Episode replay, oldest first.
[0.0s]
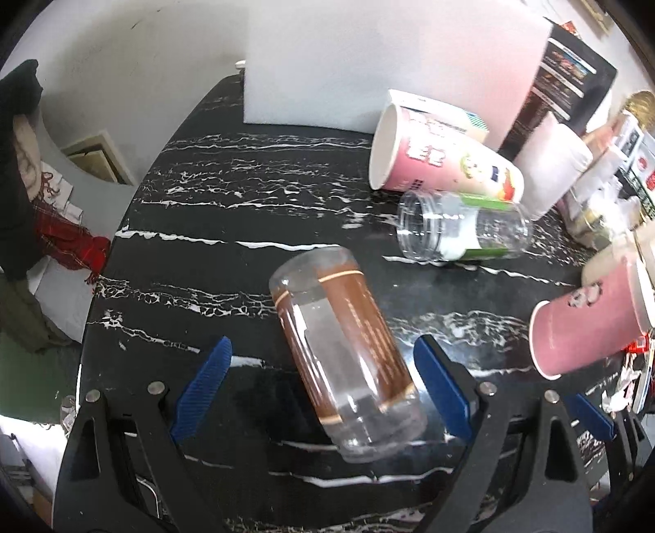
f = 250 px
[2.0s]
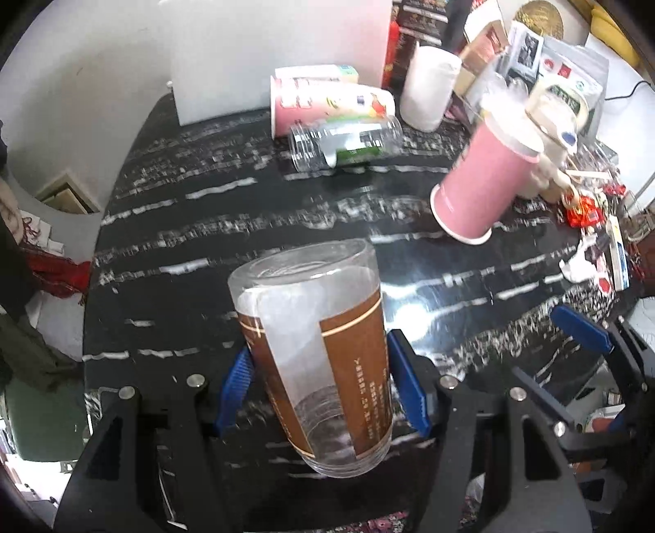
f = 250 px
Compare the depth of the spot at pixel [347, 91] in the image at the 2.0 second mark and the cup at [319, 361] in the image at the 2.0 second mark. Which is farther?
spot at pixel [347, 91] in the image at the 2.0 second mark
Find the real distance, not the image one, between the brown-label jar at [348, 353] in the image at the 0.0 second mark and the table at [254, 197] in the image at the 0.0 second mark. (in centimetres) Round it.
18
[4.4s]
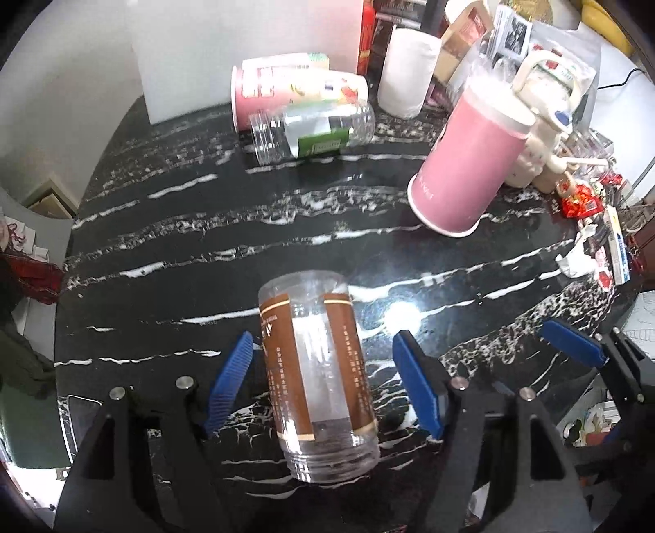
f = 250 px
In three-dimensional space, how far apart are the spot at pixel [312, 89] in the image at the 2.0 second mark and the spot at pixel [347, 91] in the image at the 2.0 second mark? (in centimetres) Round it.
5
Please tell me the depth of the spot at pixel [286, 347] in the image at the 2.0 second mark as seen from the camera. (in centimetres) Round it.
8
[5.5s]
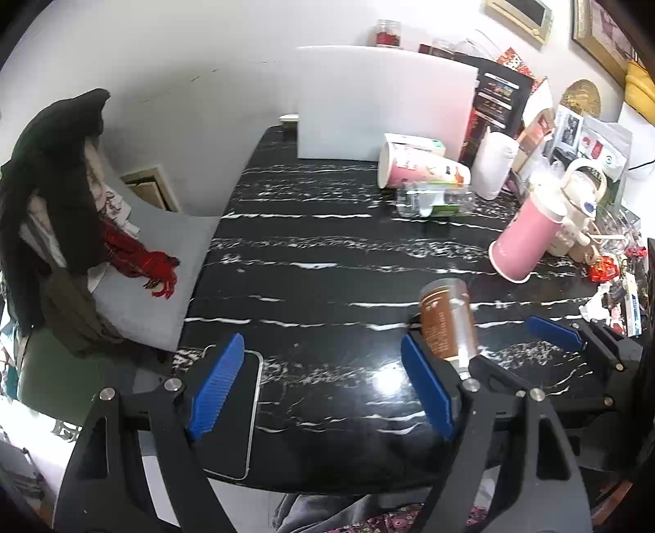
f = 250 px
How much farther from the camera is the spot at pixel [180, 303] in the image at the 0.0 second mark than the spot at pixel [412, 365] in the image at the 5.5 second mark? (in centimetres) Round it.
8
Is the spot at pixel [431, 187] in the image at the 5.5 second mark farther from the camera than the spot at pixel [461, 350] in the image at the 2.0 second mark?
Yep.
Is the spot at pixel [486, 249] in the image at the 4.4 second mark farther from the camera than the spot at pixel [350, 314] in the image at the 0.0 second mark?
Yep.
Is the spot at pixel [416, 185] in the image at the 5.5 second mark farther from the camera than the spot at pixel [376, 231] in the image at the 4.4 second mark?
Yep.
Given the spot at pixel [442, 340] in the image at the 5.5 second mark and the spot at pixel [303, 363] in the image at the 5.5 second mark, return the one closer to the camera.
spot at pixel [442, 340] in the image at the 5.5 second mark
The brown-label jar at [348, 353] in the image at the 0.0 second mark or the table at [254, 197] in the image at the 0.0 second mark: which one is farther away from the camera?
table
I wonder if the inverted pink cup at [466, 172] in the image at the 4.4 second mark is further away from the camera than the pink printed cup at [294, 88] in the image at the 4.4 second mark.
Nope.
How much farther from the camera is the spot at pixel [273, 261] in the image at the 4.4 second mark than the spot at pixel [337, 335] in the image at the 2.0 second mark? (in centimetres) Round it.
13
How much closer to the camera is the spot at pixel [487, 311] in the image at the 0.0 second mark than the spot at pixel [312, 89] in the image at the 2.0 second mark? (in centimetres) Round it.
6
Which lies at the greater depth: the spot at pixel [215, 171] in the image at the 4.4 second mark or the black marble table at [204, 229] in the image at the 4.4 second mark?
spot at pixel [215, 171] in the image at the 4.4 second mark
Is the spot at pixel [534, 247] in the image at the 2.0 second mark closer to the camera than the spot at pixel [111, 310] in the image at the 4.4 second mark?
Nope.
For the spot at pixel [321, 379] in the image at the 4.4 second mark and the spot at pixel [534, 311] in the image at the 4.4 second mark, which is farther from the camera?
spot at pixel [534, 311] in the image at the 4.4 second mark
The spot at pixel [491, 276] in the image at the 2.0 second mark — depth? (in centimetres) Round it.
24
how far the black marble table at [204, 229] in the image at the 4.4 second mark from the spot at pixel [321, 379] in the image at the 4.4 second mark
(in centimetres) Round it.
18
